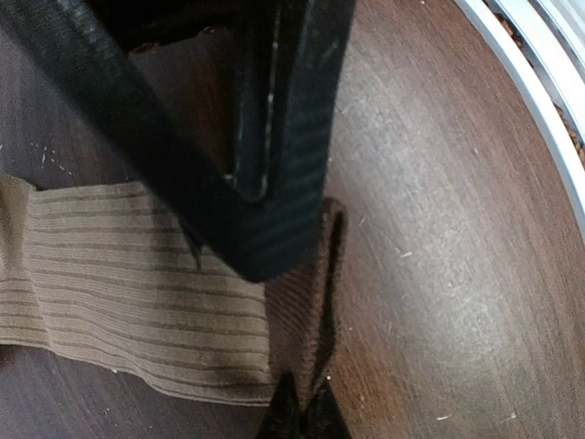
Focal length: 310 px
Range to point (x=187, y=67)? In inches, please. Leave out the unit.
4.2
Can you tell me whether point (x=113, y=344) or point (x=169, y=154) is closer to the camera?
point (x=169, y=154)
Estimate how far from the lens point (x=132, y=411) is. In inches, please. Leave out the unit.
4.1
